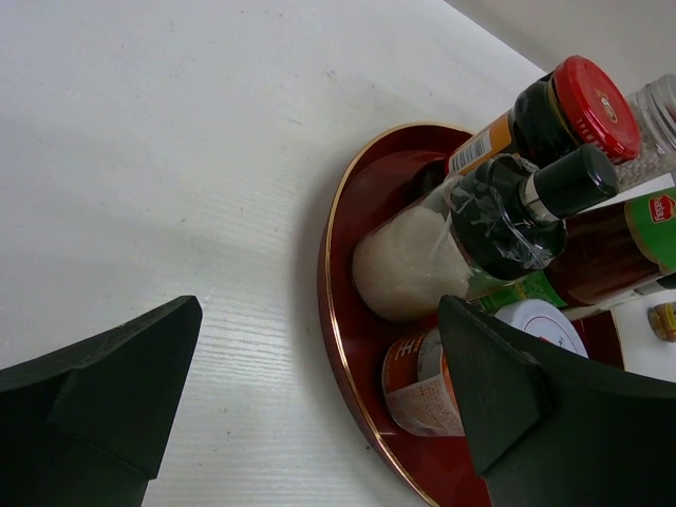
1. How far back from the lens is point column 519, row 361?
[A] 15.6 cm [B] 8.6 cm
[B]
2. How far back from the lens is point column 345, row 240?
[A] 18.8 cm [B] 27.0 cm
[B]
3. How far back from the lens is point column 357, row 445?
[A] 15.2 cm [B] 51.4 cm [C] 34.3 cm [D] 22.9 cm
[D]
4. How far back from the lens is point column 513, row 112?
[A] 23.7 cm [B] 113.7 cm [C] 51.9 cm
[A]
